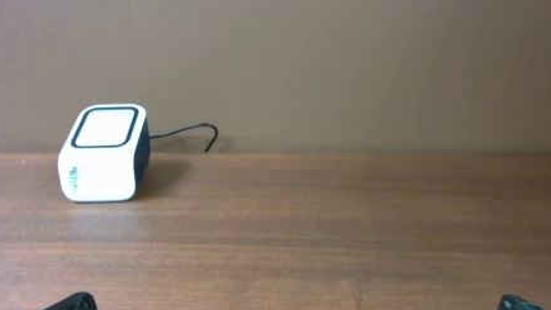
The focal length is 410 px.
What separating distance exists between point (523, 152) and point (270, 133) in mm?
390

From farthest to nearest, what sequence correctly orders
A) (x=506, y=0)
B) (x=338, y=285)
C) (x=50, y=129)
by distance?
(x=50, y=129) > (x=506, y=0) > (x=338, y=285)

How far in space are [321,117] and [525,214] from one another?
0.300 m

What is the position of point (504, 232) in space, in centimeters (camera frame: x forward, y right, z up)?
(42.4, 24.5, -8.3)

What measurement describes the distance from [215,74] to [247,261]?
306 mm

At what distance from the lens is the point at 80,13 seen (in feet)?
1.895

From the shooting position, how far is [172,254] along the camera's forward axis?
41.0cm

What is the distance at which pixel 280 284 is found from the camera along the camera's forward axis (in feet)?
1.200

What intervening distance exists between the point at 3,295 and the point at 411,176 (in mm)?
465

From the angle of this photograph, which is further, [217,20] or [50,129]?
[50,129]

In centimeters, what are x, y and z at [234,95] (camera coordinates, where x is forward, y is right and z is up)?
(61.4, -5.9, 8.8)

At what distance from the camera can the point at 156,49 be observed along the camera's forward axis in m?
0.592

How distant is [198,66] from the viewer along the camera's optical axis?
59.9 centimetres

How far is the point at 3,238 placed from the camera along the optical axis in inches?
17.53

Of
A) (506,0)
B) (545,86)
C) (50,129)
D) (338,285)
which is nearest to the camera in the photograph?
(338,285)

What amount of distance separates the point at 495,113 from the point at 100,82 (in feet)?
1.933

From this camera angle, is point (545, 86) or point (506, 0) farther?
point (545, 86)

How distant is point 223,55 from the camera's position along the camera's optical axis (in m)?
0.590

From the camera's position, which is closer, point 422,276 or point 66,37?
point 422,276

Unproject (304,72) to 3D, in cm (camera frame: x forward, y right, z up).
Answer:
(59.3, 4.3, 11.8)

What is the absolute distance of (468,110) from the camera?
1.972ft

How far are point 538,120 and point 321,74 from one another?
1.114 feet

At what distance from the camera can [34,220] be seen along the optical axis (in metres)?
0.474
